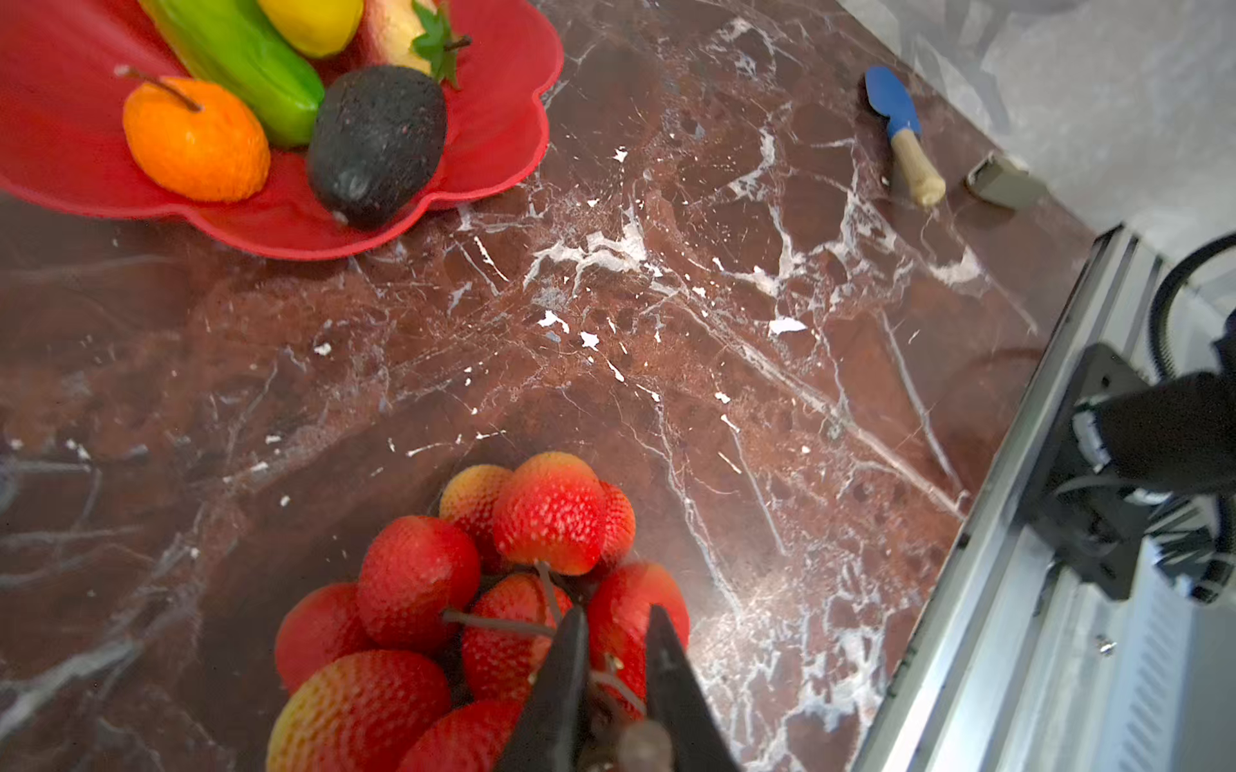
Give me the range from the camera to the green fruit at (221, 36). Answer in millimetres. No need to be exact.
199 mm
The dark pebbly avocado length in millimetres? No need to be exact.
80 mm
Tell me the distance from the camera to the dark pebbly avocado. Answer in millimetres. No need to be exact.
198 mm
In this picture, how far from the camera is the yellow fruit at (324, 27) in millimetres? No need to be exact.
201 mm
